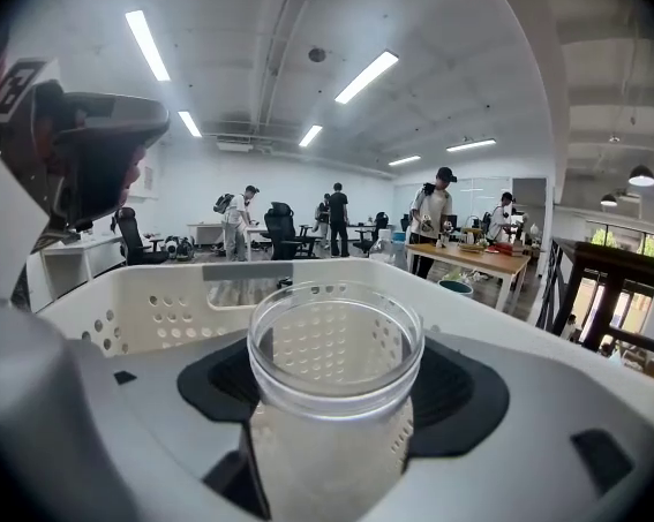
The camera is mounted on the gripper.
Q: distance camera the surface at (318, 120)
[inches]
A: Approximately 155.1 in.
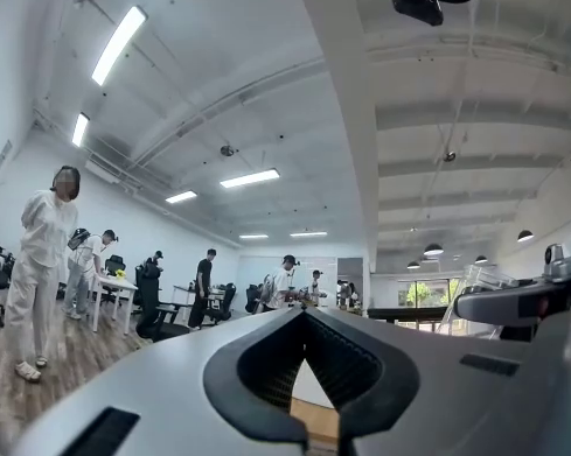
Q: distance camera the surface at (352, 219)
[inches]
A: Approximately 239.9 in.
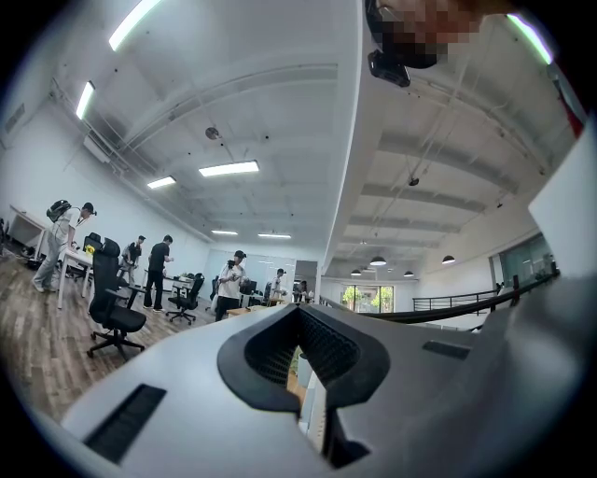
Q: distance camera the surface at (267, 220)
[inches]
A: Approximately 222.6 in.
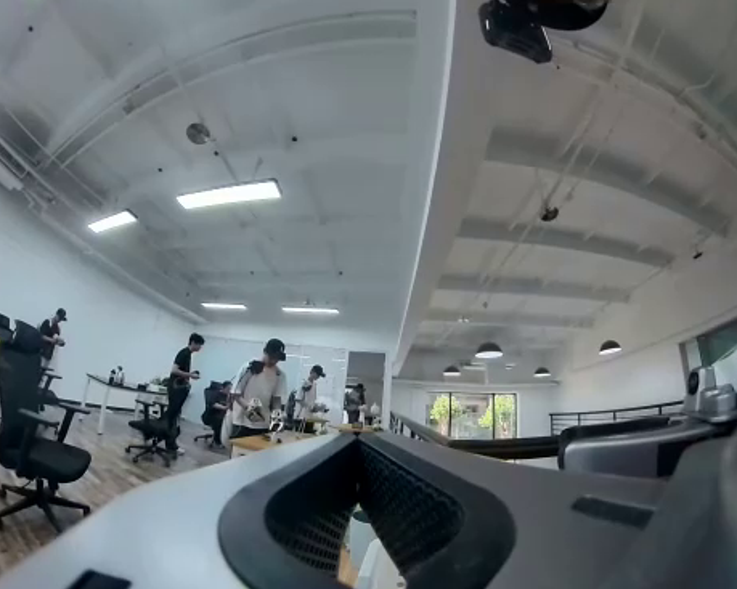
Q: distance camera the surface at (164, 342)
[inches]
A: Approximately 188.5 in.
